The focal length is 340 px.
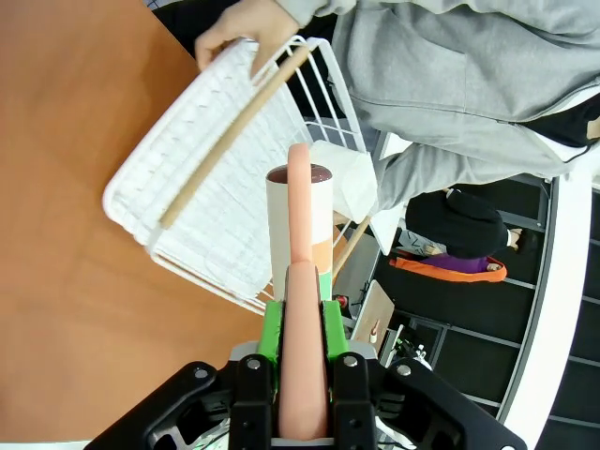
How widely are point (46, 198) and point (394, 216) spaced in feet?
4.636

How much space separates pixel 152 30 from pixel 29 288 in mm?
348

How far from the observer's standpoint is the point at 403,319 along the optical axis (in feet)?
14.333

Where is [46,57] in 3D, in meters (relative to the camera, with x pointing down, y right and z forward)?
(-0.181, -0.265, 0.251)

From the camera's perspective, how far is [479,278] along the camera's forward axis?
2703 millimetres

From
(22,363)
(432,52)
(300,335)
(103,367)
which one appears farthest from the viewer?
(432,52)

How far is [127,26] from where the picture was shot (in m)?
0.323

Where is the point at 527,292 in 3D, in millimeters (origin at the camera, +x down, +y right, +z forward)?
(835, 3066, 3807)

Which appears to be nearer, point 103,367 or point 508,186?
point 103,367

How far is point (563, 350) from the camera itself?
10.732 ft

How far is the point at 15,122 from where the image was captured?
245 millimetres

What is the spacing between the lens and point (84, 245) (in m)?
0.356

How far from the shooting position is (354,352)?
0.370 ft

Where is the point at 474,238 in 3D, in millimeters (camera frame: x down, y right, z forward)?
(50, 1126, 1986)

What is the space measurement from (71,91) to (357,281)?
3.959 metres

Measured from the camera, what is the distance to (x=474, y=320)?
4.021m

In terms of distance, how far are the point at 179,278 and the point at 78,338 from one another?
7.58 inches

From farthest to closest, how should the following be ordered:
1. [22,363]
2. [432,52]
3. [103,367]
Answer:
[432,52], [103,367], [22,363]

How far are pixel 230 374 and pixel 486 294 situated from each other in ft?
15.586

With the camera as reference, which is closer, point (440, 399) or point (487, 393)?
point (440, 399)

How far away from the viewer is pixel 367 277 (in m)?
4.343

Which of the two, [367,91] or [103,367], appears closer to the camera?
[103,367]

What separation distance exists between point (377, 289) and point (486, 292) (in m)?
2.889
